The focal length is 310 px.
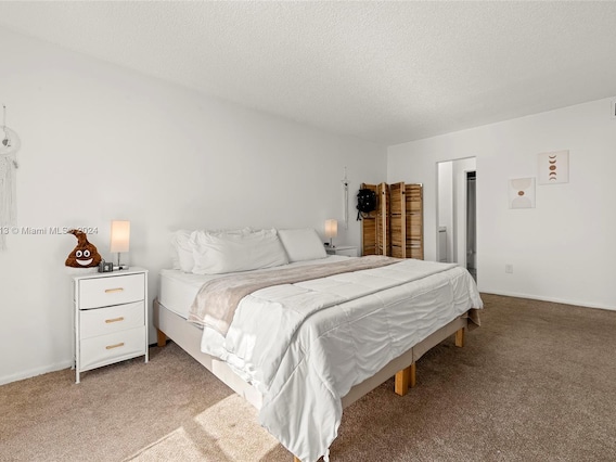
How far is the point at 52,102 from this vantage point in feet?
7.81

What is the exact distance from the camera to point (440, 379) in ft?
7.12

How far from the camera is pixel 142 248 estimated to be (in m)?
2.85

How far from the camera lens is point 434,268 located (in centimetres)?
259

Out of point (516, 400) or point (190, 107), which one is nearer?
point (516, 400)

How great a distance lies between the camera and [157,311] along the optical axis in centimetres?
279

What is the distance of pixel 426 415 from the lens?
5.77 ft

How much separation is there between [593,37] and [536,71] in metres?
0.53

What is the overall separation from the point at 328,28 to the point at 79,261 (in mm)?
2547

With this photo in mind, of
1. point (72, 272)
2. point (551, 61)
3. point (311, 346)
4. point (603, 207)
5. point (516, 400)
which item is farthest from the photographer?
point (603, 207)

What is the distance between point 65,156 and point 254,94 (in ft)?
6.10

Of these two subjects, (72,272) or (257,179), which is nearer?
(72,272)

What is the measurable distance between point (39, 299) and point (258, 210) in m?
2.18

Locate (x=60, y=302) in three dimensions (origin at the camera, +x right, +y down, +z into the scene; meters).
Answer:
(-1.97, 0.56, 2.42)

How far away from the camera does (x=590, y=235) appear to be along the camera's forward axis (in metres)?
3.83

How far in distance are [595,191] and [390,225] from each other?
8.90 feet

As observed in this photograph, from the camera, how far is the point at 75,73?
8.16 feet

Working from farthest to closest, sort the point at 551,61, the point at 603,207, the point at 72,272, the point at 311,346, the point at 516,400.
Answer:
the point at 603,207
the point at 551,61
the point at 72,272
the point at 516,400
the point at 311,346

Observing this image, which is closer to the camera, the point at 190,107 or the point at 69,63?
the point at 69,63

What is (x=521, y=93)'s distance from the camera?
348cm

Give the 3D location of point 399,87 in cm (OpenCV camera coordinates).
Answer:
(97, -152, 325)

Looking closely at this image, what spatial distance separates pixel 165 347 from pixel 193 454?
5.02 ft

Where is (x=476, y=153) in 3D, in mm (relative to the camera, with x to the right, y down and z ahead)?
(2596, -1195, 4743)
